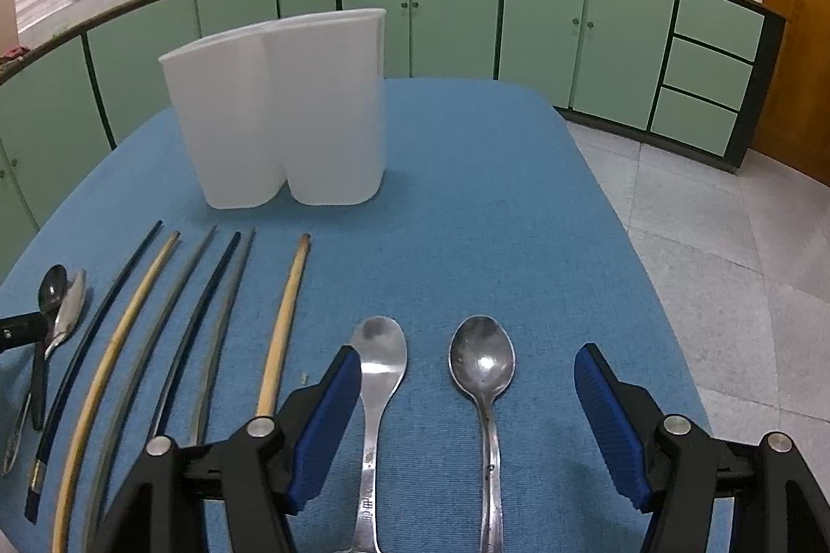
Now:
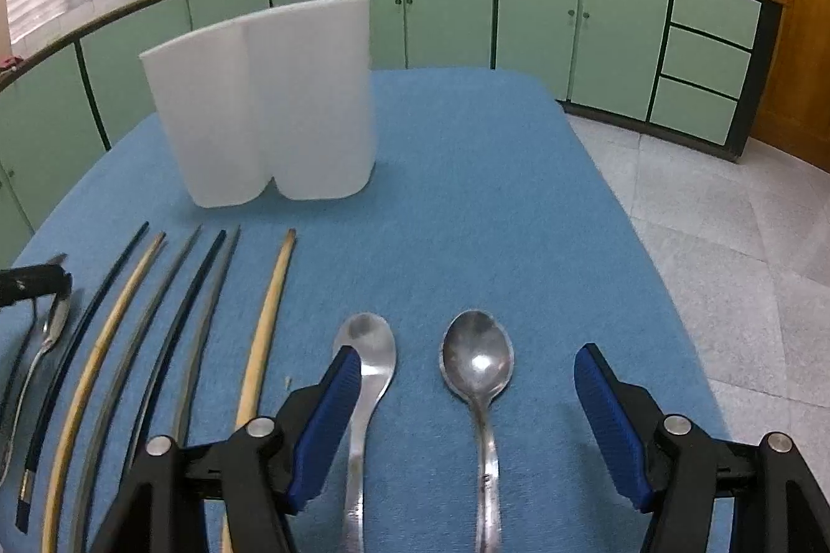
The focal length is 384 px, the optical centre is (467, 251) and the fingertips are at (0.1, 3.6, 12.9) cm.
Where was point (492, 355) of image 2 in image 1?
[496, 357]
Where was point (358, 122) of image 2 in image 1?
[371, 130]
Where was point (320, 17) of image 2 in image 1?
[338, 32]
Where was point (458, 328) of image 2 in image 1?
[465, 332]
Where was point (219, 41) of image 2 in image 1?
[239, 50]
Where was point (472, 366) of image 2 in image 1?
[478, 366]
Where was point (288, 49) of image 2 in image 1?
[308, 57]
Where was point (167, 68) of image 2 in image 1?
[186, 72]
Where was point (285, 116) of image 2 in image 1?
[302, 123]
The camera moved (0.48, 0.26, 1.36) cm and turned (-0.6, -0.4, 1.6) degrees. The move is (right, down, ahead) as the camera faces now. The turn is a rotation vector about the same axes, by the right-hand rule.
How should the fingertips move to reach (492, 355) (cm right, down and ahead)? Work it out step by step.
Match in image 1: (496, 357)
Lens distortion: small
Corrected for the turn = (496, 357) rotated by (0.6, 0.4, -1.6) degrees = (501, 352)
Parallax in x = 501 - 492 = 9 px, too small to triangulate
Depth: about 14.5 cm
Right of the camera = (x - centre x) * depth / focal length = (492 - 467) * 14.5 / 384 = 0.9 cm
Down from the camera = (y - centre y) * depth / focal length = (355 - 251) * 14.5 / 384 = 3.9 cm
From the fingertips = (right, down, depth) - fingertips = (0.9, 3.9, 14.5) - (0.1, 3.6, 12.9) = (0.8, 0.3, 1.6) cm
Between the fingers? maybe
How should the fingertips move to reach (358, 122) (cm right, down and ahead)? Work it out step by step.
Match in image 1: (371, 130)
Lens distortion: too large to triangulate
Depth: about 21.2 cm
Right of the camera: about -6.5 cm
Down from the camera: about -7.7 cm
From the fingertips = (right, down, depth) - fingertips = (-6.5, -7.7, 21.2) - (0.1, 3.6, 12.9) = (-6.6, -11.3, 8.3) cm
Between the fingers? no
